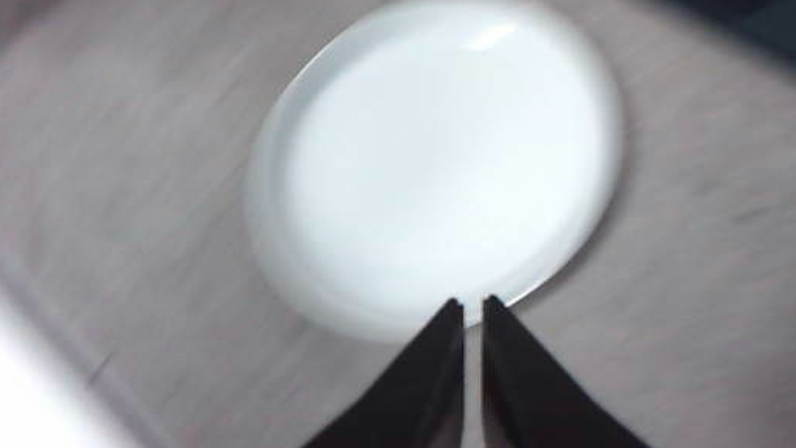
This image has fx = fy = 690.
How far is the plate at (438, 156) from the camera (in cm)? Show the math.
Actual span ~ 21.4 cm
Opposite edges: (294, 306), (573, 26)
Apparent span = sqrt((573 - 294)**2 + (306 - 26)**2) = 395 px
Distance from the camera = focal length * actual span / apparent span = 690 * 21.4 / 395 = 37.4 cm
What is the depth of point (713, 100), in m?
0.362
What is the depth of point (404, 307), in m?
0.336
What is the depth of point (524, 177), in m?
0.357
